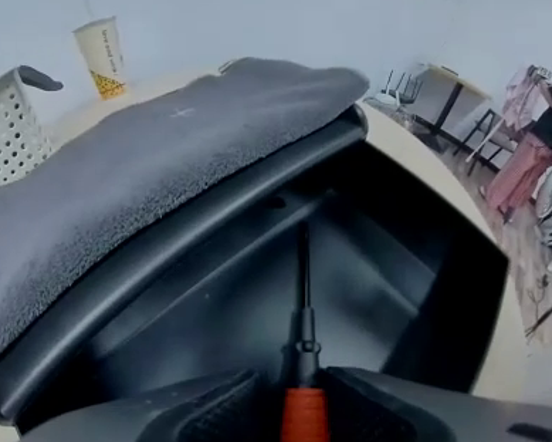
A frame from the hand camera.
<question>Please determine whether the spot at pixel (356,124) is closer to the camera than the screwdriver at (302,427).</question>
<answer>No.</answer>
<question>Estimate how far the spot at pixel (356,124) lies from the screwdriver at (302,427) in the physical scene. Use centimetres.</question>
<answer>16.9cm.</answer>
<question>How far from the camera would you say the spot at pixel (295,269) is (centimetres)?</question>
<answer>13.3cm.</answer>
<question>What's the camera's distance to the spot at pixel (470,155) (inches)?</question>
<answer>65.4in.</answer>
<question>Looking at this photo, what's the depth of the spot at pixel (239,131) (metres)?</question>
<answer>0.093m.</answer>
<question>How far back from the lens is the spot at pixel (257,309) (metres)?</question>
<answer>0.116m.</answer>
